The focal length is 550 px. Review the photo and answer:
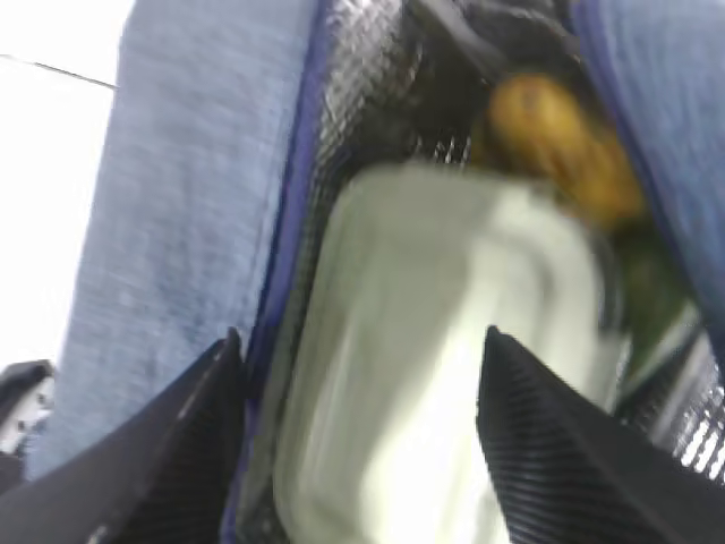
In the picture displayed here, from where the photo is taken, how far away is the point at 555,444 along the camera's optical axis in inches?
3.16

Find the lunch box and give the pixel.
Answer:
(453, 341)

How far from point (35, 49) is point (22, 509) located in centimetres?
54.4

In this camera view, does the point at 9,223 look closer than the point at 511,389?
No

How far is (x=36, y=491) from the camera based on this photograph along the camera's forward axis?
66 mm

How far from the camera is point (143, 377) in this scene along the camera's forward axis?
139mm

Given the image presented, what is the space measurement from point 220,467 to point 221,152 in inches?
2.68

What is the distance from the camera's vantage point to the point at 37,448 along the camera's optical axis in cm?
14.1

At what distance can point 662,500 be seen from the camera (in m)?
0.064

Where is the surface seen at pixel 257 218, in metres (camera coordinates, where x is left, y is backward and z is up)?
(0.025, -0.130, 0.008)

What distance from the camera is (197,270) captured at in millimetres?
134

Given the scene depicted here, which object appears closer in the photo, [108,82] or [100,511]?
[100,511]

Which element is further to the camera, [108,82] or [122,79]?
[108,82]

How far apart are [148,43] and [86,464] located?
0.297 ft

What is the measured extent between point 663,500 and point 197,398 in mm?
66

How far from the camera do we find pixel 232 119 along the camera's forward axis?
0.127 m

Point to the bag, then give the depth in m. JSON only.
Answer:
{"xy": [194, 227], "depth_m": 0.132}

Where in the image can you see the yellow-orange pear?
(561, 141)

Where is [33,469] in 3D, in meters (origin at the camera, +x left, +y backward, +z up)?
(0.084, -0.141, -0.055)

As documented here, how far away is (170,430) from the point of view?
0.080 m
